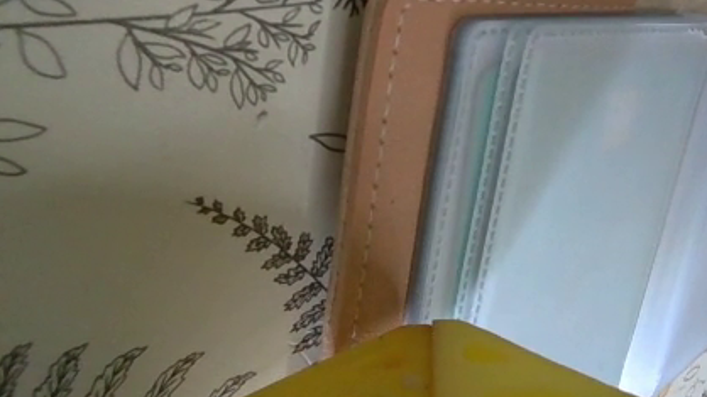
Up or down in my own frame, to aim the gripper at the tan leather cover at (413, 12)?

up

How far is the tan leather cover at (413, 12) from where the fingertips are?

4.9 cm

